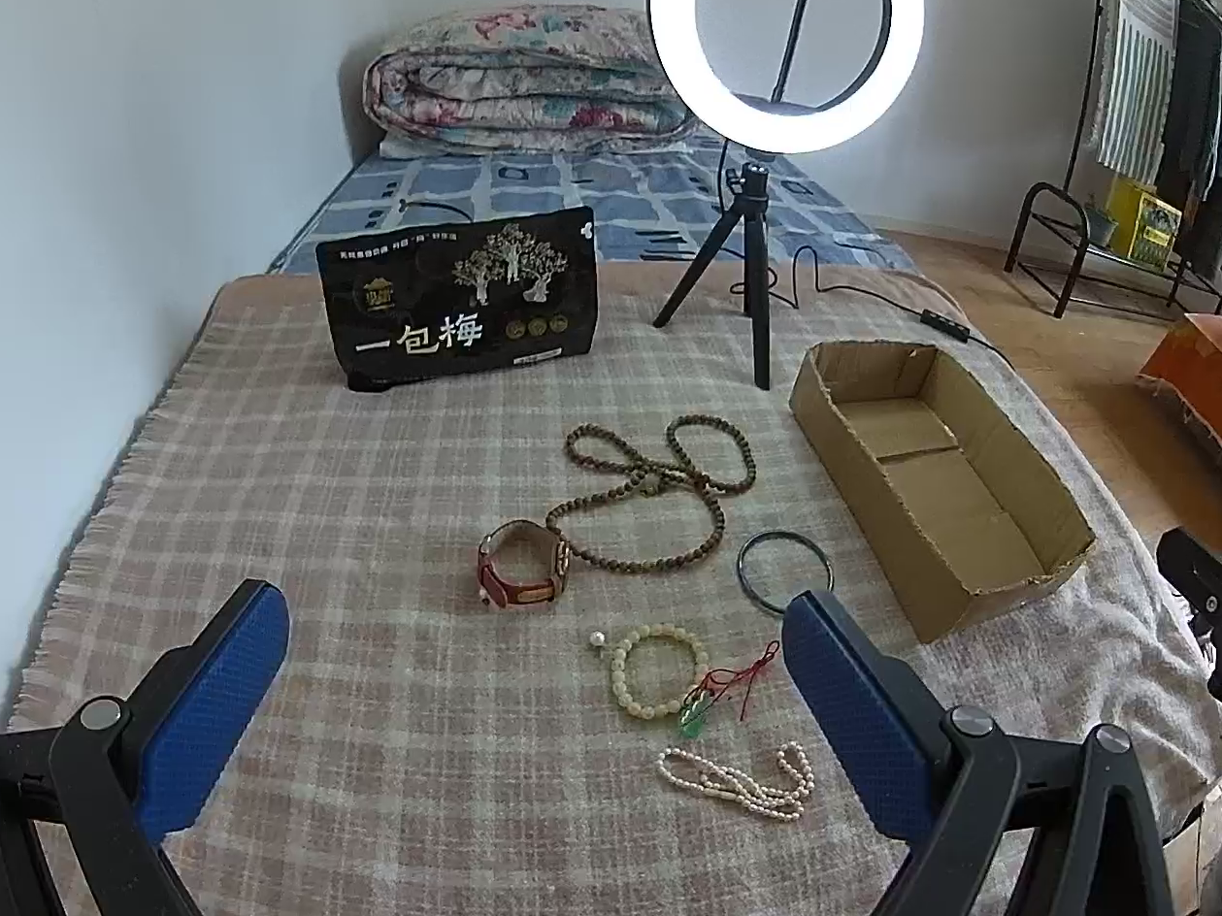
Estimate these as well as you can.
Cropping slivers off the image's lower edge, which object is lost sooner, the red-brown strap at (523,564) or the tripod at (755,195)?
the red-brown strap
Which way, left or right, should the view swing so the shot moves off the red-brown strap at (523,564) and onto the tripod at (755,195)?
right
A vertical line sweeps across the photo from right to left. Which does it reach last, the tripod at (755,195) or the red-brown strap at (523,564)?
the red-brown strap
